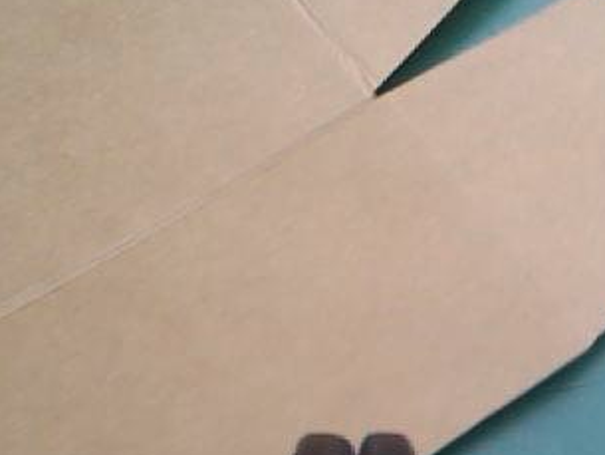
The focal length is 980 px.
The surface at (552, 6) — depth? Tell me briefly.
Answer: The surface at (552, 6) is at a depth of 30.3 centimetres.
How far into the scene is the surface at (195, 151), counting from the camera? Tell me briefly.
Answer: From the lens, the surface at (195, 151) is about 28.0 centimetres away.
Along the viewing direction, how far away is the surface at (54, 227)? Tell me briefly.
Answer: The distance between the lens and the surface at (54, 227) is 27.1 centimetres.
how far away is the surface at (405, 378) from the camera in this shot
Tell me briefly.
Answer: The surface at (405, 378) appears at a camera distance of 24.4 centimetres.
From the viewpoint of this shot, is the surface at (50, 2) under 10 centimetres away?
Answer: Nope
